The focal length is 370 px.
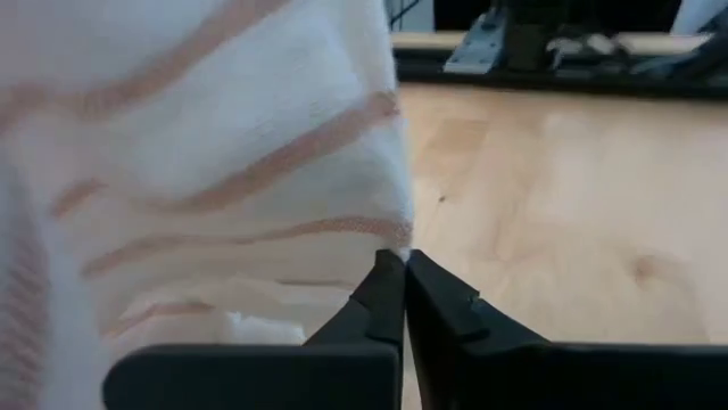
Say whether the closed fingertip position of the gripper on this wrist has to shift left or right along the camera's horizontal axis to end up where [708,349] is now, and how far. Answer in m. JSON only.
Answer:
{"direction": "right", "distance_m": 0.023}

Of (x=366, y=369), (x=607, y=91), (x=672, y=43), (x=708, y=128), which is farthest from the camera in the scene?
(x=672, y=43)

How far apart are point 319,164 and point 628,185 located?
24.1 cm

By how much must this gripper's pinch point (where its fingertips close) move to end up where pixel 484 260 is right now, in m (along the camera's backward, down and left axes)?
(-0.122, 0.013, -0.064)

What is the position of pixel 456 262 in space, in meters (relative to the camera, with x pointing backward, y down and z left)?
(-0.233, 0.034, -0.057)

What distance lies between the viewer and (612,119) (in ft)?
1.080

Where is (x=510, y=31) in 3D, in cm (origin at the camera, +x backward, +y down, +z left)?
(-37.1, -18.0, -14.5)

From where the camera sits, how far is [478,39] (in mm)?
430

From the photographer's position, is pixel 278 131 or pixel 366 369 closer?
pixel 366 369

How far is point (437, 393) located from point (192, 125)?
0.401 ft

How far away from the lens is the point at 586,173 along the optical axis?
0.279 m

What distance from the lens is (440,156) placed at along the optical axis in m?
0.323

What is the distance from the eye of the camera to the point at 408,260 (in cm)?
9.7

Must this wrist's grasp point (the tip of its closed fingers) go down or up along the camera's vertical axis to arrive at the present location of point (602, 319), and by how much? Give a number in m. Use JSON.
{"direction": "down", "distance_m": 0.039}

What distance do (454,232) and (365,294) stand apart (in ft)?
0.614

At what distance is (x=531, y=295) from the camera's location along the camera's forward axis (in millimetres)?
208

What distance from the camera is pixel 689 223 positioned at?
0.756 ft

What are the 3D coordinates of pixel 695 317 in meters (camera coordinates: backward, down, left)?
(-0.186, 0.055, -0.168)

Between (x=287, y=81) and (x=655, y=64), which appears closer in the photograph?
(x=287, y=81)

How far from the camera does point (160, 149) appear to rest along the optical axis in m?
0.138

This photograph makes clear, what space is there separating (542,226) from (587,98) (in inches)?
7.70

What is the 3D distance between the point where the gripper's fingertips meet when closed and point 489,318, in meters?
0.045

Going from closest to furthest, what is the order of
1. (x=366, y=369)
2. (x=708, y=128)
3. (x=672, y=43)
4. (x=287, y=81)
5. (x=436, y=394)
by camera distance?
(x=366, y=369) → (x=436, y=394) → (x=287, y=81) → (x=708, y=128) → (x=672, y=43)

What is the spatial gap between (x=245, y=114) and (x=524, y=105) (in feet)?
1.037

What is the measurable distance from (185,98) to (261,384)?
12.9 cm

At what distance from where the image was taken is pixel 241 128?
0.138 metres

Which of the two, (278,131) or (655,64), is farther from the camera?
(655,64)
